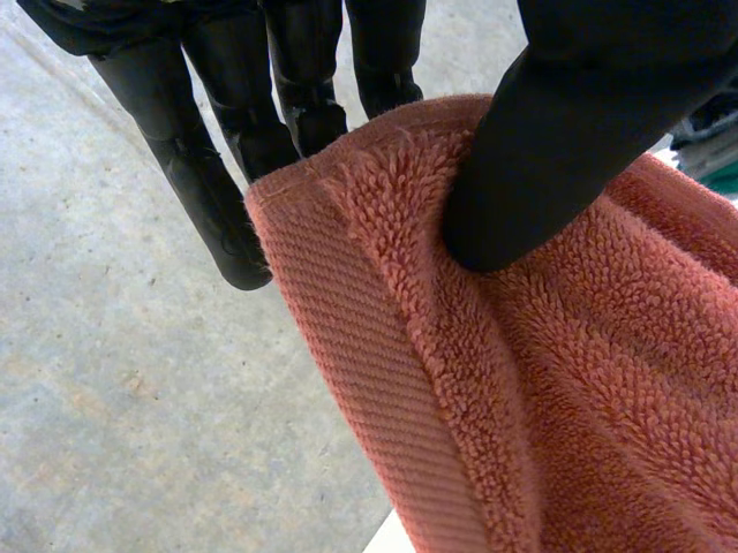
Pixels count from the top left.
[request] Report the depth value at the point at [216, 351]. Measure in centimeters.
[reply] 64.4
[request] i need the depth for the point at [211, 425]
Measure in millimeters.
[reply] 630
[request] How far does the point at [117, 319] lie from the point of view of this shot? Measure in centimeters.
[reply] 61.2
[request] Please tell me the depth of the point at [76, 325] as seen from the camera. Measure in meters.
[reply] 0.597
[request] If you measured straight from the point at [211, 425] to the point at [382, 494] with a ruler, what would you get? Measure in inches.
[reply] 10.9
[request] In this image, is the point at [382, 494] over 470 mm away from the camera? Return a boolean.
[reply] true
